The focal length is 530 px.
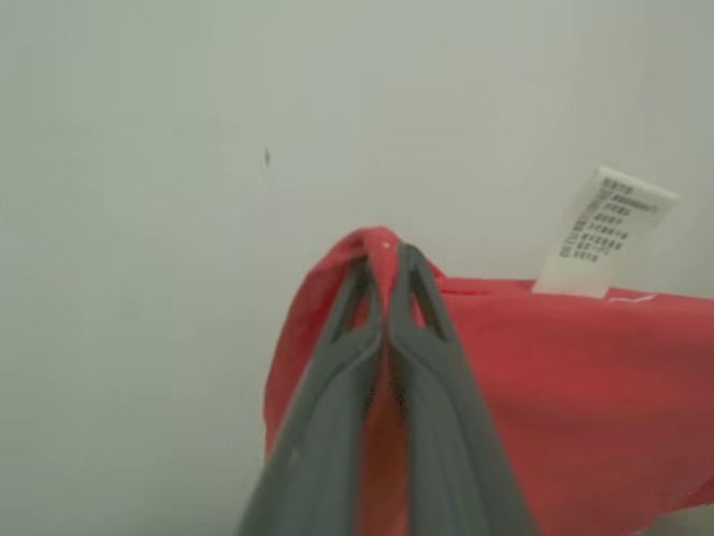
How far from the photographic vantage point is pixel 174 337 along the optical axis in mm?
394

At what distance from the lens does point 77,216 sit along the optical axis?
1.109 ft

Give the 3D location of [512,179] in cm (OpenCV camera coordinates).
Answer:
(13.9, -7.9, 45.6)

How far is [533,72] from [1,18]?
0.370 metres

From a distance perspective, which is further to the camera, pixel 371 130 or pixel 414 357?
pixel 371 130

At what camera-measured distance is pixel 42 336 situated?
0.356 metres

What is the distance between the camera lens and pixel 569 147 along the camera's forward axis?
1.519 ft

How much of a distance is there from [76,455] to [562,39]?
0.501m

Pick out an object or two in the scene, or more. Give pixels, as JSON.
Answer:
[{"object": "white label", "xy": [605, 229]}, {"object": "shirt", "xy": [637, 396]}]

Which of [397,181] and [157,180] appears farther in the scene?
[397,181]

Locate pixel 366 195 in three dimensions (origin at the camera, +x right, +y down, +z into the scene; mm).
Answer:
(8, -58, 411)

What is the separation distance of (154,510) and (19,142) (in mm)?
307

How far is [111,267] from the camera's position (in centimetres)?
35.7

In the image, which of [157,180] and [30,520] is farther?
[30,520]

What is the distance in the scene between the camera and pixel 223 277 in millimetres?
391

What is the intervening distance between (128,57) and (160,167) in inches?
2.75

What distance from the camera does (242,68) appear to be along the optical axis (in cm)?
34.3

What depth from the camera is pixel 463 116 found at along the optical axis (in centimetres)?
41.5
